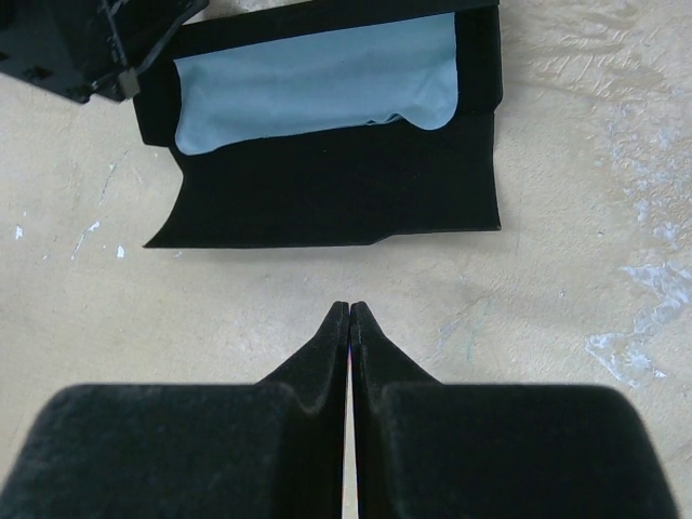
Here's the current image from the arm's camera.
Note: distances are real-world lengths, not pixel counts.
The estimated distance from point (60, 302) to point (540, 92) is 0.291 metres.
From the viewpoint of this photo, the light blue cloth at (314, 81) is 0.208 metres away.
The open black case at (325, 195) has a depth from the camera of 0.209 metres.
